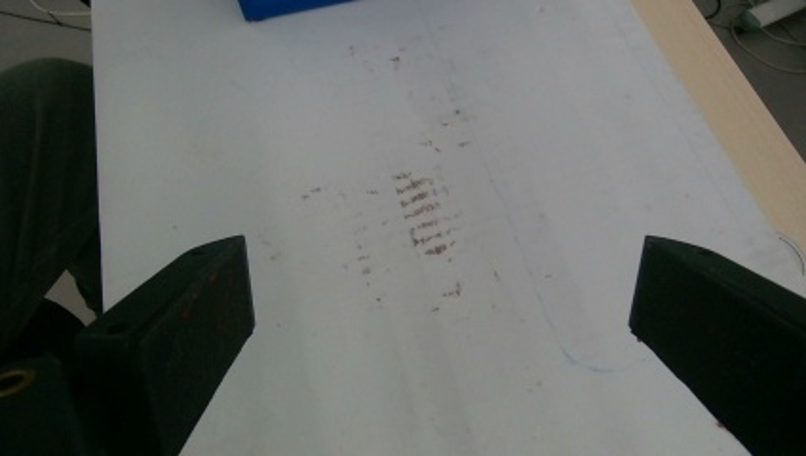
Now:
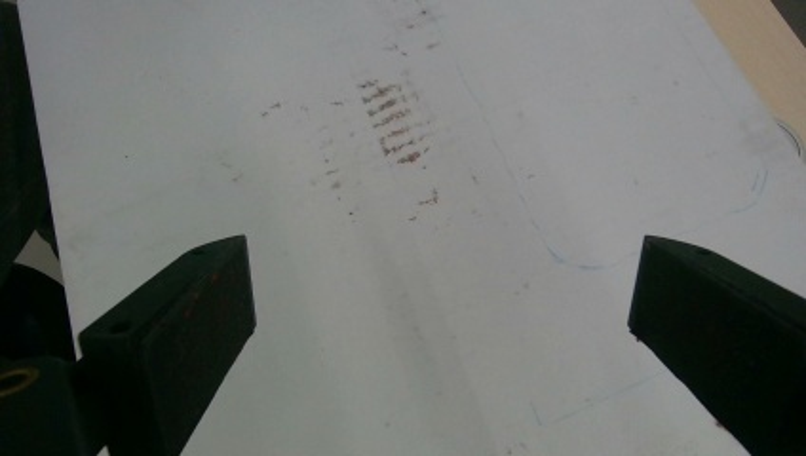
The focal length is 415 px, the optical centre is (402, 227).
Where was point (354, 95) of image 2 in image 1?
[389, 186]
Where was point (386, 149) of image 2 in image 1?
[416, 239]
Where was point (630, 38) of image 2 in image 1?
[645, 150]
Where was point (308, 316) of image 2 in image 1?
[332, 398]
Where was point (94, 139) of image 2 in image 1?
[147, 208]
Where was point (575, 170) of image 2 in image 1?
[590, 272]
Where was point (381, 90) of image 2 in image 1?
[414, 182]
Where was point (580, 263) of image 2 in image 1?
[592, 365]
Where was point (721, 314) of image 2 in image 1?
on the gripper
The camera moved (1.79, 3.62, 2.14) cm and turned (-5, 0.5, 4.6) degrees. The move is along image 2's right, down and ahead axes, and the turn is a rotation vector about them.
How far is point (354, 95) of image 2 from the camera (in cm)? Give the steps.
Match in image 1: (389, 186)
Lens distortion: small
Without the rotation = (389, 186) rotated by (5, -0.5, -4.6) degrees = (380, 150)
Disparity in y = 150 − 95 = 55 px
Pixels from centre = 150 − 227 = -77 px
Depth = (focal length × move down − pixels from centre × move ahead) ÷ disparity = (415 × 3.62 − (-77) × 2.14) ÷ 55 = (1502.3 − (-164.78)) ÷ 55 = 1667.08 ÷ 55 = 30.3 cm
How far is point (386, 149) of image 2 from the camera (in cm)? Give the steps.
Match in image 1: (416, 239)
Lens distortion: small
Without the rotation = (416, 239) rotated by (5, -0.5, -4.6) degrees = (412, 202)
Disparity in y = 202 − 149 = 53 px
Pixels from centre = 202 − 227 = -25 px
Depth = (focal length × move down − pixels from centre × move ahead) ÷ disparity = (415 × 3.62 − (-25) × 2.14) ÷ 53 = (1502.3 − (-53.5)) ÷ 53 = 1555.8 ÷ 53 = 29.4 cm
